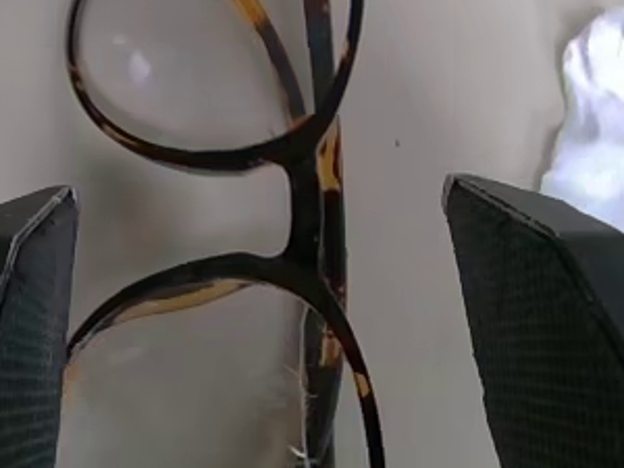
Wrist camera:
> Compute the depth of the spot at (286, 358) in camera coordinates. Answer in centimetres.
13.5 cm.
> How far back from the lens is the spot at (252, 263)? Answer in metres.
0.137 m.
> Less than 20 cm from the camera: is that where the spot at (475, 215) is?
Yep.
